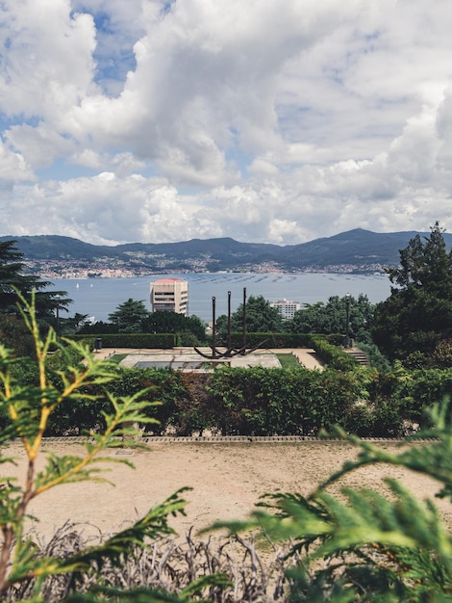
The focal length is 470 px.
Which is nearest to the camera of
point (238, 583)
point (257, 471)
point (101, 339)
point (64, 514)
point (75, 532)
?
point (238, 583)

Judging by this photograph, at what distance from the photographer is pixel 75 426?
455 inches

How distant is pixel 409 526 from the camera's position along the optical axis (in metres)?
1.32

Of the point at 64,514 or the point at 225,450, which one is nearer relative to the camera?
the point at 64,514

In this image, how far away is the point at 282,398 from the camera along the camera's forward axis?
11422mm

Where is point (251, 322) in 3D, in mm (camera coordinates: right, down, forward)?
(2056, 1668, 38094)

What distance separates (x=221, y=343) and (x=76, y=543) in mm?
29193

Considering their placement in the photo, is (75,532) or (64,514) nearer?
(75,532)

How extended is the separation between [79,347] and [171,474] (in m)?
6.94

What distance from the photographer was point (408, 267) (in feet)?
111

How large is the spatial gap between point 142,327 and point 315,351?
1369 centimetres

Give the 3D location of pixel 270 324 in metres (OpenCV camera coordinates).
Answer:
(3.72, 1.88, 39.25)

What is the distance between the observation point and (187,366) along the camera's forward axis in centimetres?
2253

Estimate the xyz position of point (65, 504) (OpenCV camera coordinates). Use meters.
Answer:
(-2.51, 3.17, 7.39)

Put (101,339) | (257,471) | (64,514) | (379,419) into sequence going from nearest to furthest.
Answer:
(64,514), (257,471), (379,419), (101,339)

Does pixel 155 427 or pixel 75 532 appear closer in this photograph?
pixel 75 532

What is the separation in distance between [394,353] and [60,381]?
20417 millimetres

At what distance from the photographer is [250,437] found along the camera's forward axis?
10930 millimetres

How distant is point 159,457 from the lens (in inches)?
384

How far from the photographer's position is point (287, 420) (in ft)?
37.5

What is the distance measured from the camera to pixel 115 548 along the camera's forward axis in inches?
79.0

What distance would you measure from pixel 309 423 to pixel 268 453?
1.88 metres

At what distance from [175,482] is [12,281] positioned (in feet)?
76.3
